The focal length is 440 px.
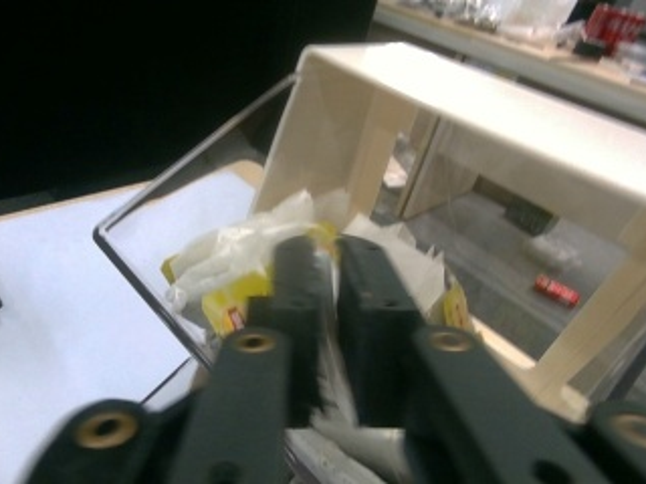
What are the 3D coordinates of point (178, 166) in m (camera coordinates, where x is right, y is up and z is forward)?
(-0.047, 0.025, 0.139)

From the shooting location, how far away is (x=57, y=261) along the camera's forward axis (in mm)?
381

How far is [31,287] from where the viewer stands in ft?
1.15

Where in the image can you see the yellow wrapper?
[229, 303]

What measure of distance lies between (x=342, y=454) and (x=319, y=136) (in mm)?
136

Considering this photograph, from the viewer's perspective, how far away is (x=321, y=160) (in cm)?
19.9

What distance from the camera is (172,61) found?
89.4 centimetres

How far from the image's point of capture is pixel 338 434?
83 mm

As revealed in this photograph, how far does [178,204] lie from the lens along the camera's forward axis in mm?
150

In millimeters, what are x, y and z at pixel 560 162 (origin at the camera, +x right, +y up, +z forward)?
(61, 21, 118)

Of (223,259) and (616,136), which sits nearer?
(223,259)

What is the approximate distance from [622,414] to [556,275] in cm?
177.5

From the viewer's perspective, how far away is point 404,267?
166 millimetres

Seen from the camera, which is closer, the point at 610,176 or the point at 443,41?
the point at 610,176

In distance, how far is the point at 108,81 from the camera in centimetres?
82.1

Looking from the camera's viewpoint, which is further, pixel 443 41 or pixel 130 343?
pixel 443 41

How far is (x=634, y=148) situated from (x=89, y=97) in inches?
35.52

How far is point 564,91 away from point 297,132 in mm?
1373
